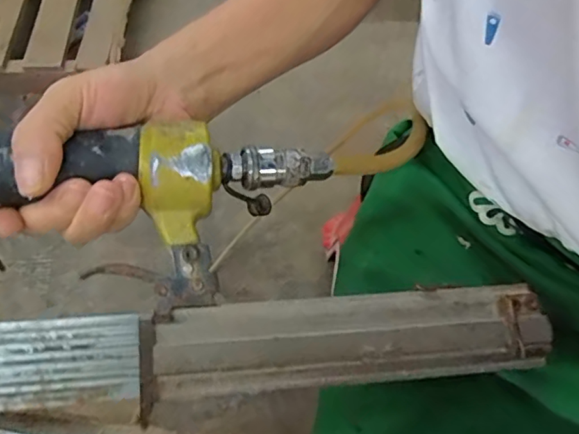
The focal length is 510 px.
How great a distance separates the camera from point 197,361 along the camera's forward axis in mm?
238

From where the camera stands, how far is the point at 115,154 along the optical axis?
23.9cm

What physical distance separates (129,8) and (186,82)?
105.2 cm

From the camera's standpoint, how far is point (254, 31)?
1.027 feet

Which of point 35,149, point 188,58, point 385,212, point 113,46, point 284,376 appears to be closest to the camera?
point 35,149

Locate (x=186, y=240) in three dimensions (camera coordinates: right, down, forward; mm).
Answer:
(-51, 11, 248)

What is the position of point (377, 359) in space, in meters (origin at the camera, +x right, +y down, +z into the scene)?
(0.039, 0.066, 0.261)

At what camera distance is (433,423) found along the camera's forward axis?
356 millimetres

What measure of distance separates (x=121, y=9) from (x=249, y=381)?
3.749 ft

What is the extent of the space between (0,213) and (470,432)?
307 mm

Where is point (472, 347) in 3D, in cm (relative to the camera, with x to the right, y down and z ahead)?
(8.7, 6.3, 27.7)

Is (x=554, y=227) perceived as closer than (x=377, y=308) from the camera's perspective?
No

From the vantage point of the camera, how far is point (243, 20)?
12.20 inches

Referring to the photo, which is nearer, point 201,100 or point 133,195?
point 133,195

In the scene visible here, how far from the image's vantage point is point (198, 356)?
0.782ft

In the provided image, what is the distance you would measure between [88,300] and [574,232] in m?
0.445

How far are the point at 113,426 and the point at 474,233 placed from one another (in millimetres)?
249

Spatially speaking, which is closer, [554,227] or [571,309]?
[554,227]

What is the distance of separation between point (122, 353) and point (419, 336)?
0.467ft

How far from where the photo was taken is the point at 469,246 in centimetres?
35.3

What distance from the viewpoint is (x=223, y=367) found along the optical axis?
24.1 centimetres

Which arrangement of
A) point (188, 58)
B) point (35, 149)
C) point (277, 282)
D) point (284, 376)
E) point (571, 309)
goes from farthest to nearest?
point (277, 282) > point (571, 309) > point (188, 58) > point (284, 376) > point (35, 149)

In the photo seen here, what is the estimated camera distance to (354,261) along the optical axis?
38.6 centimetres
